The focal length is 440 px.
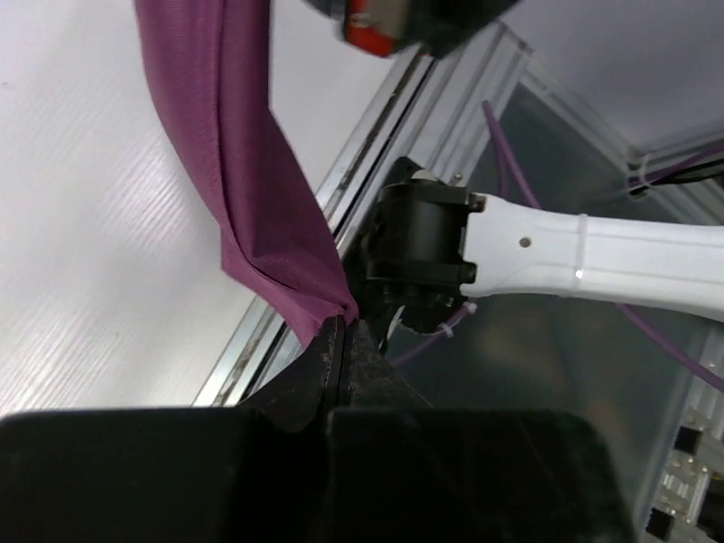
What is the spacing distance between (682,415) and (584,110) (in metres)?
0.412

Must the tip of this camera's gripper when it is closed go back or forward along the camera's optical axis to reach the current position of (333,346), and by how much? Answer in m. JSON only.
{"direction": "back", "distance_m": 0.038}

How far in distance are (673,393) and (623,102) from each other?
37.0cm

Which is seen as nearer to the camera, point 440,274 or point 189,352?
point 440,274

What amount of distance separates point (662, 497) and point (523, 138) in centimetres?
48.0

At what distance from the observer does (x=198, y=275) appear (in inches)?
14.52

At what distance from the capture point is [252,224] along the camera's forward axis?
0.156 m

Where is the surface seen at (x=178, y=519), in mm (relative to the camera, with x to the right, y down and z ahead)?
(-12, 16, 29)

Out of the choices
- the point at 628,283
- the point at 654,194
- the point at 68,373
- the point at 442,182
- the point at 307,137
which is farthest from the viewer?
the point at 654,194

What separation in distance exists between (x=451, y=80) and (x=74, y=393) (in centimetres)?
44.9

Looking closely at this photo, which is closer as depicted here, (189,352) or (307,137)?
(189,352)

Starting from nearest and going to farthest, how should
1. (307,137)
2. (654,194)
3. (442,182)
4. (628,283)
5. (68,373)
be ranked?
(628,283)
(68,373)
(307,137)
(442,182)
(654,194)

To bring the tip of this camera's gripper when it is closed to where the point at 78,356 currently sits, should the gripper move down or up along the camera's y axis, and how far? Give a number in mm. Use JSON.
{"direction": "down", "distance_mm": 44}

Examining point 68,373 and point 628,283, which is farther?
point 68,373

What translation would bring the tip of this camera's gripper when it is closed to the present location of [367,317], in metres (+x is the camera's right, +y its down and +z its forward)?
(0.008, 0.020, 0.262)

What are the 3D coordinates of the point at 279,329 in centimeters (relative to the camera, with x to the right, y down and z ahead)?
(-7.5, 4.6, 39.2)

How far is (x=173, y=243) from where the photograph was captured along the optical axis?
362 millimetres

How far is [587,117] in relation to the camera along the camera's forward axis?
20.59 inches

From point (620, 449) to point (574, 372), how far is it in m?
0.124

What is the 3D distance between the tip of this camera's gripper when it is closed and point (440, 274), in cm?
14.5

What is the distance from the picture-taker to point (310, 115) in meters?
0.408

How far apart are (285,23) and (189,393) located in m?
0.339

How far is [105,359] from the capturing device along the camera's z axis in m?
0.342

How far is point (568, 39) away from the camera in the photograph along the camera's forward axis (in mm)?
462

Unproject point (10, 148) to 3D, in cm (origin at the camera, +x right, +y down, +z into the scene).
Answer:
(-26.2, -9.6, 32.4)

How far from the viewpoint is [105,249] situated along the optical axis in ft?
1.130

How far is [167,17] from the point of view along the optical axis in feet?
0.445
